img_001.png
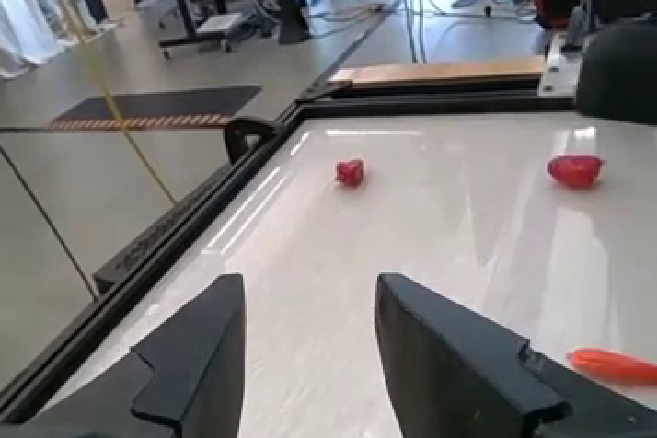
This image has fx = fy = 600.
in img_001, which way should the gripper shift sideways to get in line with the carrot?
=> Right
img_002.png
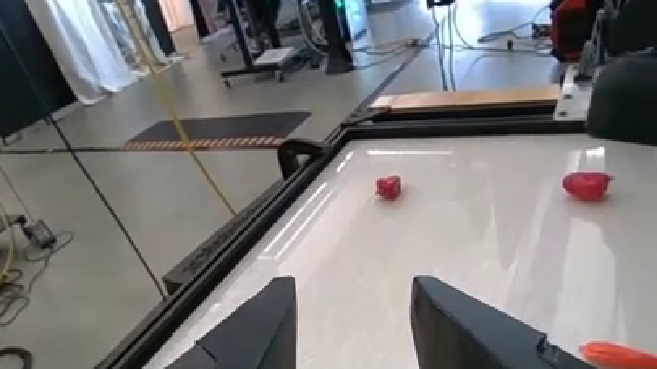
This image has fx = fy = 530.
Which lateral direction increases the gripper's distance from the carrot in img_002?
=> Left
